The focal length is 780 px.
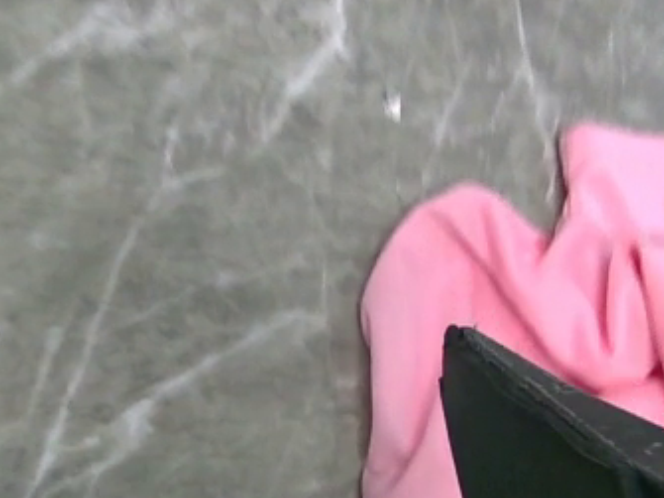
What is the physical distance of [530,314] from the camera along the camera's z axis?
14.00 inches

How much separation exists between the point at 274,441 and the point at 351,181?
120 millimetres

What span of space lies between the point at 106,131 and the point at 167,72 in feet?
0.13

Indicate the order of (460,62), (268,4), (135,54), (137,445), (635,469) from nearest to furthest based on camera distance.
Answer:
(635,469) < (137,445) < (135,54) < (268,4) < (460,62)

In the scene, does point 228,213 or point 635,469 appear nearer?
point 635,469

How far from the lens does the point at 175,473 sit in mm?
292

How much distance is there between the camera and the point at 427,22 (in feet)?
1.28

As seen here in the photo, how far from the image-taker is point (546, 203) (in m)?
0.41

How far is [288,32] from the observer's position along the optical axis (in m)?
0.35

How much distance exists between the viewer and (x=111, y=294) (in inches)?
11.52

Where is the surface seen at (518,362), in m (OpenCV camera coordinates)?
(0.029, 0.018, 0.125)

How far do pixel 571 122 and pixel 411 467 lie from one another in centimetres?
20.7

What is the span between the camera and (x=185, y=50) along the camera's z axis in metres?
0.33

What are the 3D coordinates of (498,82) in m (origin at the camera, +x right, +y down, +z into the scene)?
(0.084, -0.085, 0.406)

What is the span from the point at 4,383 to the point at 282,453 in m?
0.11

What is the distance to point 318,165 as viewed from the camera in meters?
0.35

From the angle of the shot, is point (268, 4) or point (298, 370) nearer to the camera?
point (298, 370)

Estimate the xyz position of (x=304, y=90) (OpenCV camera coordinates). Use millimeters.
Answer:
(-13, -71, 350)

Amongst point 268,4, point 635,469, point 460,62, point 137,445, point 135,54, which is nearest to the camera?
point 635,469

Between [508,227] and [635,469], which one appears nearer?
[635,469]

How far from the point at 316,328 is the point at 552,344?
109 mm

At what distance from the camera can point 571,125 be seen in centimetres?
42.5

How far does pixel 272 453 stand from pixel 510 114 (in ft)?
0.69
